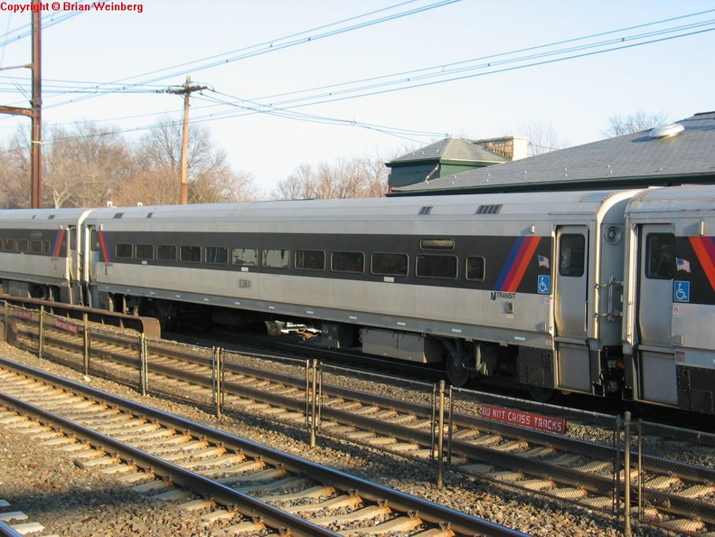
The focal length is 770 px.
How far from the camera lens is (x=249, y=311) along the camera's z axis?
818 inches

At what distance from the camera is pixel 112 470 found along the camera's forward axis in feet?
31.1

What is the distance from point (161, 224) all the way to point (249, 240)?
13.9ft

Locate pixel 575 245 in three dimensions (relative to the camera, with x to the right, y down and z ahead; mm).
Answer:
(3438, -364, 12188)

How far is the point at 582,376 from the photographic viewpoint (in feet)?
39.3

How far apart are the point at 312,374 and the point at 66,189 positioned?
244ft

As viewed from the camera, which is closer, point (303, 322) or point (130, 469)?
point (130, 469)

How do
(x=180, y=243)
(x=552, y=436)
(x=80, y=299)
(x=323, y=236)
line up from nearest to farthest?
(x=552, y=436) → (x=323, y=236) → (x=180, y=243) → (x=80, y=299)

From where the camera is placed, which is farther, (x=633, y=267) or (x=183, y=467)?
(x=633, y=267)

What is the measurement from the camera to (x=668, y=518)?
7.54m

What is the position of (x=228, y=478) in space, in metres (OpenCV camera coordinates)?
(-1.52, 2.48, 9.10)

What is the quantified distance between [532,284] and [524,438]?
4064mm

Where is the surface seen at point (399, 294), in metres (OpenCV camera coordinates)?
(0.80, 0.50, 14.95)

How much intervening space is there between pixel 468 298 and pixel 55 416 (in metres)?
7.05

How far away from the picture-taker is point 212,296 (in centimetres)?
2003

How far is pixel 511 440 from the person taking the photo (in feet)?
31.9

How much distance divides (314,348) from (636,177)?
9.22 meters

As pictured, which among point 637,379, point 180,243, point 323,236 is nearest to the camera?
point 637,379

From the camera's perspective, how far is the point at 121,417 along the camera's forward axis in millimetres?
12188

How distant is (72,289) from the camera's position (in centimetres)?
2581

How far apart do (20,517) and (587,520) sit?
18.5ft

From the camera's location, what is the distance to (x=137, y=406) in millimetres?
12070

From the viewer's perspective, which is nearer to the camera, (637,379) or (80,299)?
(637,379)
